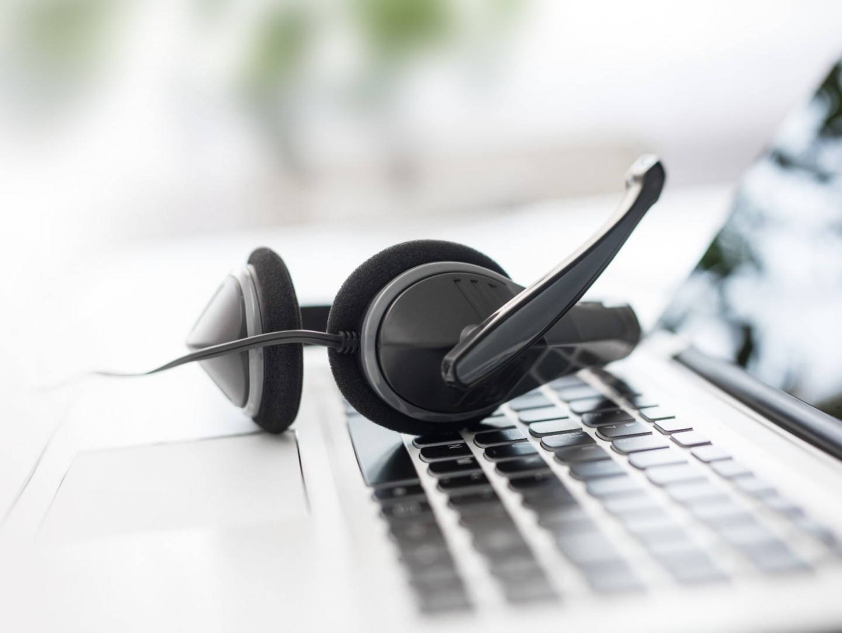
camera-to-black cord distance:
394 mm
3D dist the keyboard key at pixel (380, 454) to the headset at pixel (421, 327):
47 mm
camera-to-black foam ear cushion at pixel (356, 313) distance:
401 mm
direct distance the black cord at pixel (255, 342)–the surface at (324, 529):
73 mm
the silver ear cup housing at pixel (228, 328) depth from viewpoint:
420 mm
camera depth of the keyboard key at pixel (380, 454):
402 mm
